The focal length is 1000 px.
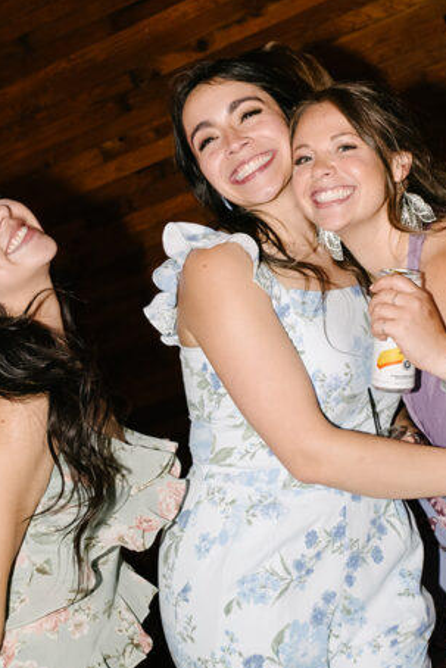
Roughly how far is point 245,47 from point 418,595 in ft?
10.9

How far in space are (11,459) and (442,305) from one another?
2.45ft

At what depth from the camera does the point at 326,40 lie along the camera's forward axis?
4410 mm

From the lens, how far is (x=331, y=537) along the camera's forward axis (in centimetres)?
176

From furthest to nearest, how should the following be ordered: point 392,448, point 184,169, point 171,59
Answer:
point 171,59
point 184,169
point 392,448

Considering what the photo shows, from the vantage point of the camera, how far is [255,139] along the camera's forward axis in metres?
1.93

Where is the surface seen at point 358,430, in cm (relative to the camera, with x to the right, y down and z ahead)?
(25, 18, 186)

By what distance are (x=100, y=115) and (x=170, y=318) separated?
3.28 meters

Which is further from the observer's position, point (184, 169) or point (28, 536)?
point (184, 169)

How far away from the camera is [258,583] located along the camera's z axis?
174 centimetres

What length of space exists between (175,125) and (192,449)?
0.70m

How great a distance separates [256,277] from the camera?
1.75 metres

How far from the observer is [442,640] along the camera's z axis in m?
2.22

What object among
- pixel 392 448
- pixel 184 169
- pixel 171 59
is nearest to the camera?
pixel 392 448

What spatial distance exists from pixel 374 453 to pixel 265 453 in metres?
0.21

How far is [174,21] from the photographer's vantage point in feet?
15.5

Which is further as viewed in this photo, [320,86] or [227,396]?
[320,86]

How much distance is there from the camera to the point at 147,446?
1.96 metres

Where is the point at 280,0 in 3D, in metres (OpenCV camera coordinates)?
(0.26, -1.51, 4.48)

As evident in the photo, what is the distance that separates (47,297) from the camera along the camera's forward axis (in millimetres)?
1946

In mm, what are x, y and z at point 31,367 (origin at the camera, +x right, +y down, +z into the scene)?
(-330, 56, 1757)

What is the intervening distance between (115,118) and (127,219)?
50 cm
